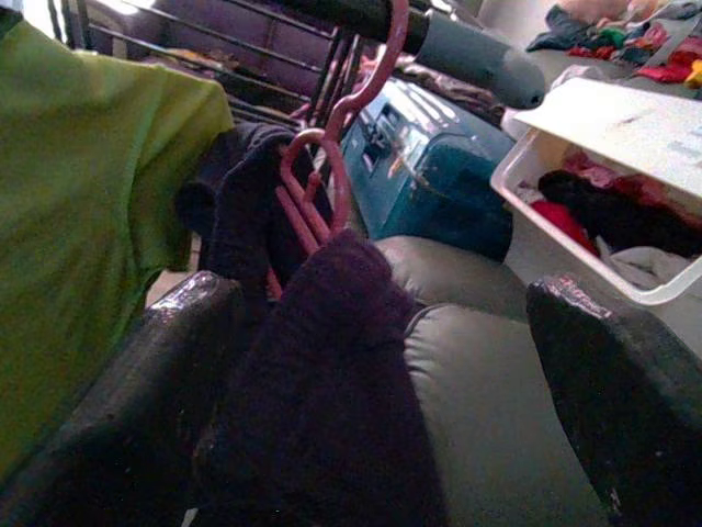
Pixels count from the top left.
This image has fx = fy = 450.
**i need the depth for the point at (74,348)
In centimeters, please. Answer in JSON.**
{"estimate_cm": 29.5}

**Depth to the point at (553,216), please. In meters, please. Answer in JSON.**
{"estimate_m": 0.610}

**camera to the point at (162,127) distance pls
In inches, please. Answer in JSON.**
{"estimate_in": 11.4}

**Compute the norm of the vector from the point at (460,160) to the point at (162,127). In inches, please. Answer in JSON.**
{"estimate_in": 19.4}

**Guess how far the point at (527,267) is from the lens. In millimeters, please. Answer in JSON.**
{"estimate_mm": 641}

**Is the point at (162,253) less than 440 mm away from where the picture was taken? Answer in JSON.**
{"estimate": true}

